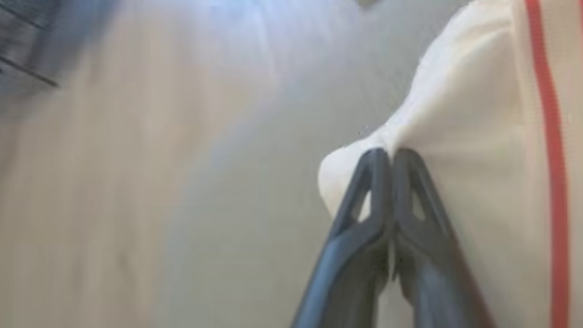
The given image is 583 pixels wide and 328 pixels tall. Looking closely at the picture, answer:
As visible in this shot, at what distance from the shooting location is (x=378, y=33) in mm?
270

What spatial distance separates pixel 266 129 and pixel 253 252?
80 millimetres

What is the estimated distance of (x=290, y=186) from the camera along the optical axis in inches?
10.84

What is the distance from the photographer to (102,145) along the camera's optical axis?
4.235ft

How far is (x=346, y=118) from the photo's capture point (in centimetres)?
26.0

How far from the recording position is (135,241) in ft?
3.412

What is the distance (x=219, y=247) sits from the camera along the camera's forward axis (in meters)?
0.305

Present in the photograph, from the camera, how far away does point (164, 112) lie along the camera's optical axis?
3.784 feet

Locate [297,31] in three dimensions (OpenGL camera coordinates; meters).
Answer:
(0.008, 0.280, -0.960)

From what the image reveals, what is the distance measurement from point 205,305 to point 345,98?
145 mm

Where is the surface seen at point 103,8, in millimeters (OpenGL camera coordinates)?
(-671, 559, -1727)

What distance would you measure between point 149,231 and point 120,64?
623 millimetres

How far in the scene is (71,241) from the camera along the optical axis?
3.952ft

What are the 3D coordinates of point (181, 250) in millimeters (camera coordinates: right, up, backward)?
(-70, -55, -336)

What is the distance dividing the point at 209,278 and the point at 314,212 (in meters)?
0.087

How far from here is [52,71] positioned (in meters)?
1.784
